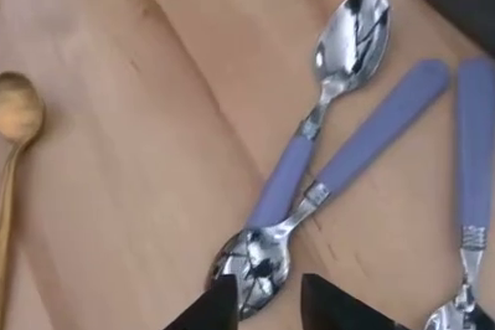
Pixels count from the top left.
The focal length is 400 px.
Suppose the planner mirrors the frame horizontally. Which side, right or left, holds the pale lavender handle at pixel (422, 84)?
=> Left
Asked to hand over the right-hand one of the two as seen in the picture, which would you give, the gold spoon at pixel (14, 104) or the pale lavender handle?
=> The pale lavender handle
Making a two-panel strip of the gold spoon at pixel (14, 104) and the silver spoon at pixel (252, 258) arranged as they are in the photo, which panel goes on the right, the gold spoon at pixel (14, 104) or the silver spoon at pixel (252, 258)?
=> The silver spoon
In a NumPy image array indexed as img[row, col] with row 0 at the top, is the row index of the pale lavender handle smaller than that of the silver spoon at pixel (252, 258)?
=> Yes
